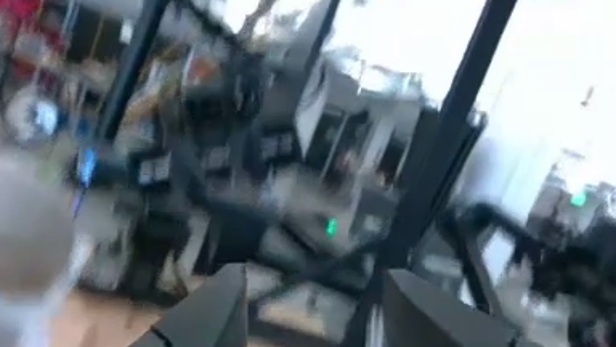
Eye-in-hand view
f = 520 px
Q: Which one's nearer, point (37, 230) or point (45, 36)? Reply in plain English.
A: Between point (45, 36) and point (37, 230), the nearer to the camera turns out to be point (37, 230).
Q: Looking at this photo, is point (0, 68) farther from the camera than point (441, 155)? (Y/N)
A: Y
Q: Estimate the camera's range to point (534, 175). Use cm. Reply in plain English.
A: The distance between the lens and point (534, 175) is 282.4 centimeters.
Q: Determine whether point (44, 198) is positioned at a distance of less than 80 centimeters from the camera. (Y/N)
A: Y
